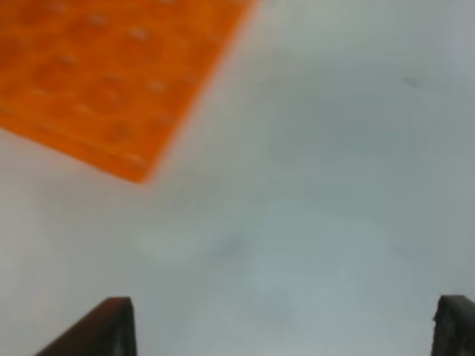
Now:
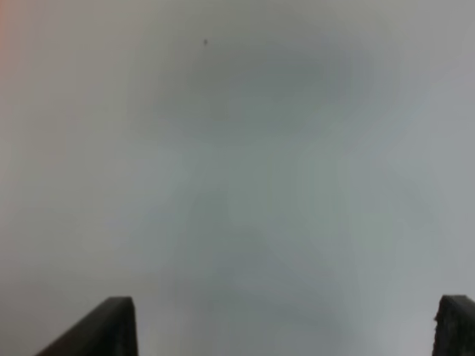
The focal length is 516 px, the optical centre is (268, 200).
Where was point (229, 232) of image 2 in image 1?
out of view
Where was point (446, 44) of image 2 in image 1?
out of view
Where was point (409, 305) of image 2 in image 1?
out of view
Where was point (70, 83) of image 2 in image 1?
[244, 243]
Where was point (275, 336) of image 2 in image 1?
out of view
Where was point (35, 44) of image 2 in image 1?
[223, 185]
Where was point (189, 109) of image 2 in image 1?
[362, 326]
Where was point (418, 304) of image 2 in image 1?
out of view
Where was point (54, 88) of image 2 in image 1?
[225, 243]
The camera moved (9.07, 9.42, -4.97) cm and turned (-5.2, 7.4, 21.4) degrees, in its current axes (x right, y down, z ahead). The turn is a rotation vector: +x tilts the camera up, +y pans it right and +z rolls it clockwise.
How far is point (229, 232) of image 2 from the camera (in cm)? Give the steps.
Same point in image 1: out of view, so can't triangulate
Depth by eye ≈ 34.5 cm
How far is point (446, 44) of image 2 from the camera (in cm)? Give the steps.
Same point in image 1: out of view, so can't triangulate
Depth by eye ≈ 38.0 cm
